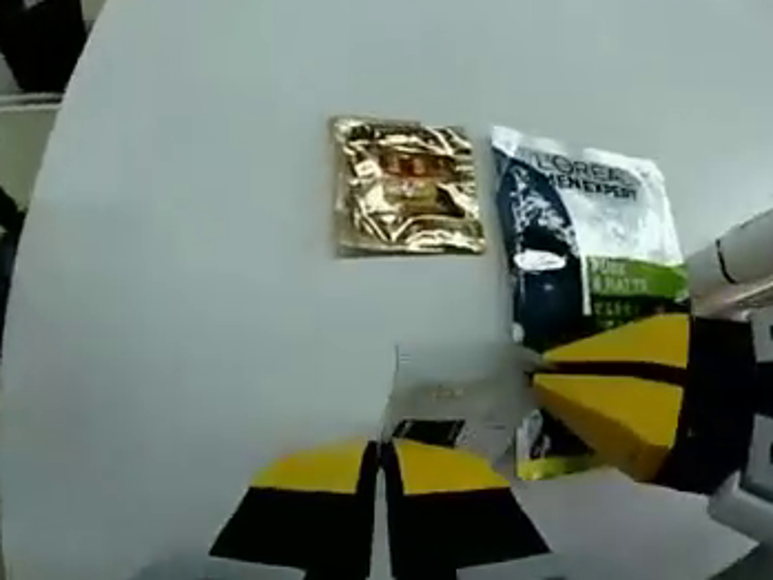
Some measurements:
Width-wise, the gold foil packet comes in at 61 millimeters.
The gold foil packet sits 196 millimeters from the camera.
